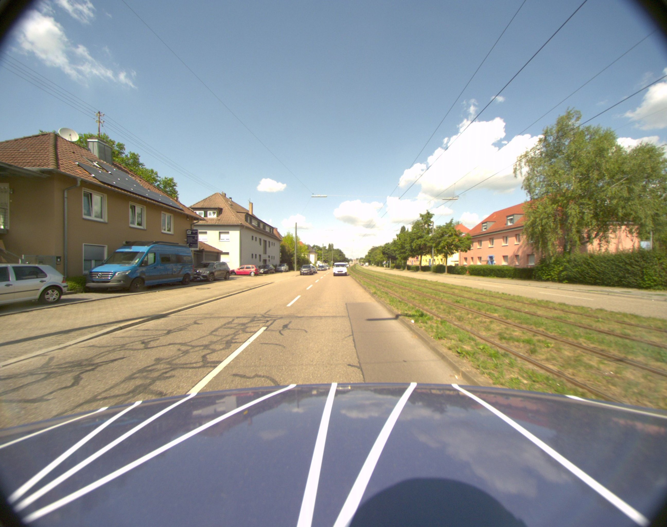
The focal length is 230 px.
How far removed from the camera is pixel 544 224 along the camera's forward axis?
2082 cm

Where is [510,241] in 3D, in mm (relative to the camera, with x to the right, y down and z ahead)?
(24698, -3457, 32987)

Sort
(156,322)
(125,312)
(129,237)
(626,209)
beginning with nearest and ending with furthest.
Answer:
(156,322)
(125,312)
(129,237)
(626,209)

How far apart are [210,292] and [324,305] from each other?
7.73 m

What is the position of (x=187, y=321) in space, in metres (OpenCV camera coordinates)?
(-4.62, 1.72, 7.33)

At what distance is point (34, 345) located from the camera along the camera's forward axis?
4.99 m

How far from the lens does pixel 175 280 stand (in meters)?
14.7

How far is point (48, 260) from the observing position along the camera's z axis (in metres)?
10.5

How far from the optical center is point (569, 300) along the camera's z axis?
13543mm

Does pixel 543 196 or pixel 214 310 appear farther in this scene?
pixel 543 196

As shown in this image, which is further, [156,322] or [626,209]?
[626,209]

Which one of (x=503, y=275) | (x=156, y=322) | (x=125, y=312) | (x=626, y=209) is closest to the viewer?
(x=156, y=322)

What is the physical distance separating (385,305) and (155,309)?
885 cm

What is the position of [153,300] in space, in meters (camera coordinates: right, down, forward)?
(-8.12, 1.56, 10.48)

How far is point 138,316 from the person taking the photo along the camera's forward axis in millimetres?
7592

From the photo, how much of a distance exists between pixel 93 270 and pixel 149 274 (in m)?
2.10

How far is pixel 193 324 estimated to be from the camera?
22.5ft

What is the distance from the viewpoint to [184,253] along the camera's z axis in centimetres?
1568

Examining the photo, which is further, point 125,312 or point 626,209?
point 626,209

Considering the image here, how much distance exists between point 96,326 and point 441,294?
15106mm

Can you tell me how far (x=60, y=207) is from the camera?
1104 centimetres

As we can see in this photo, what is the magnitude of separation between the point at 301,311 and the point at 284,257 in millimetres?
47228

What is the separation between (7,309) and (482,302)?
17540mm
